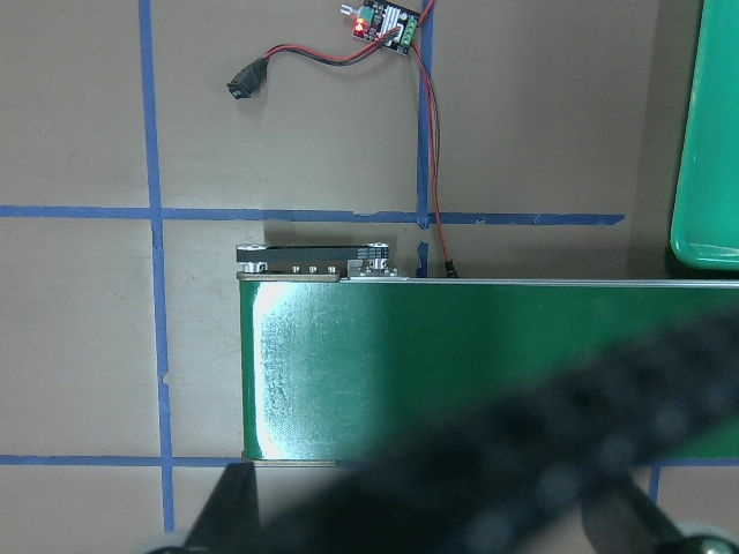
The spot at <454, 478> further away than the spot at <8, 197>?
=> Nope
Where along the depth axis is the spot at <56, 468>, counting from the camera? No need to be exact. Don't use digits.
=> Five hundred sixteen millimetres
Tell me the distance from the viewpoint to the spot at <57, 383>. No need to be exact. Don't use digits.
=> Five hundred three millimetres
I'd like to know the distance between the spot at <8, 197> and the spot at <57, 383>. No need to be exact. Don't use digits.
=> One hundred seventy-five millimetres
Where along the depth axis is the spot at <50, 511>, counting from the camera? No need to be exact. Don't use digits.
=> Five hundred twenty-four millimetres
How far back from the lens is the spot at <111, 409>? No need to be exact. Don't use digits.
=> Five hundred eight millimetres
